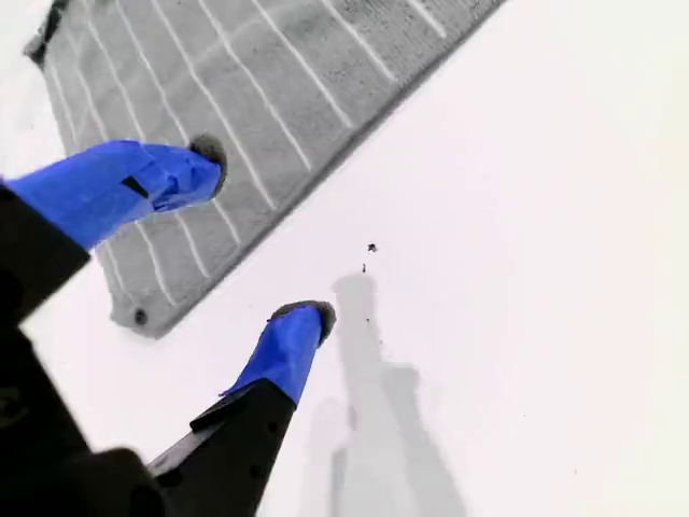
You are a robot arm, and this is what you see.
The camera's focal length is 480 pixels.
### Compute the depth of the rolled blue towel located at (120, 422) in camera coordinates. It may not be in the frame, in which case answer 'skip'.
skip

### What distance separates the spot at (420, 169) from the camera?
approximately 19.4 centimeters

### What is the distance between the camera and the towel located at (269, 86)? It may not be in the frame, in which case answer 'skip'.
approximately 25.5 centimeters

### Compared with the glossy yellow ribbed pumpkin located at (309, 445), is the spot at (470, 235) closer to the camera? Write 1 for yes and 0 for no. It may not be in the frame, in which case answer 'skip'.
skip

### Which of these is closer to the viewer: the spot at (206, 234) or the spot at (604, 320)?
the spot at (604, 320)

